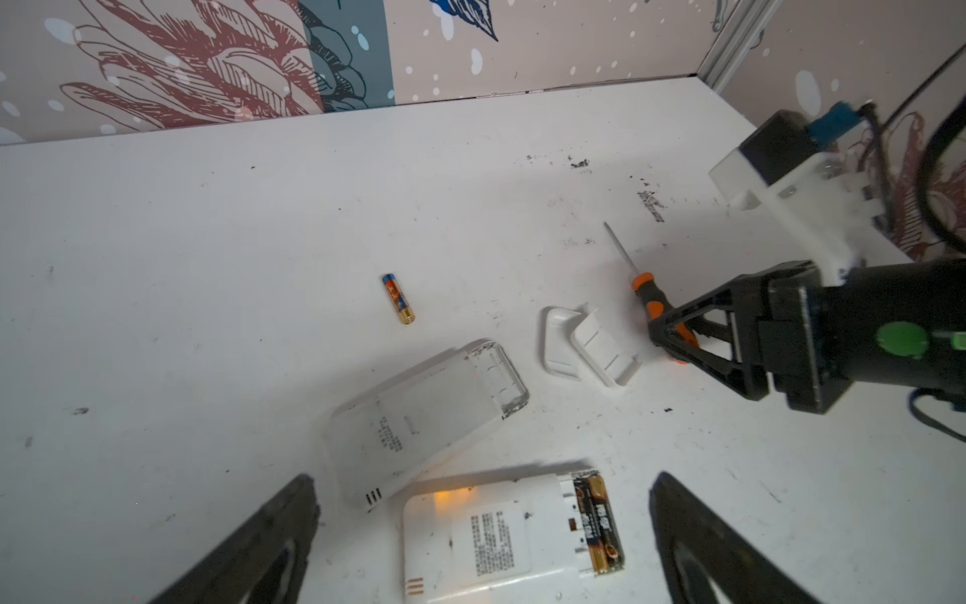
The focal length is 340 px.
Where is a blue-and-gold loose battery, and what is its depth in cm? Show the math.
Position in the image: (398, 298)
Edges: (386, 274), (410, 323)
Apparent size = √((410 − 386)² + (323 − 274)²) = 55 px
Actual size ≈ 4.4 cm
Distance = focal length × actual size ÷ apparent size = 340 × 4.4 ÷ 55 = 27.2 cm
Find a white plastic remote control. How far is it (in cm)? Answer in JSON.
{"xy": [481, 544], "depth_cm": 18.6}
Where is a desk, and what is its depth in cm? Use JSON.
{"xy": [209, 235], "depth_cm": 27.8}
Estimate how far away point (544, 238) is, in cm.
33.2
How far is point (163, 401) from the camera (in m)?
0.213
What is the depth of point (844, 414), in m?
0.282
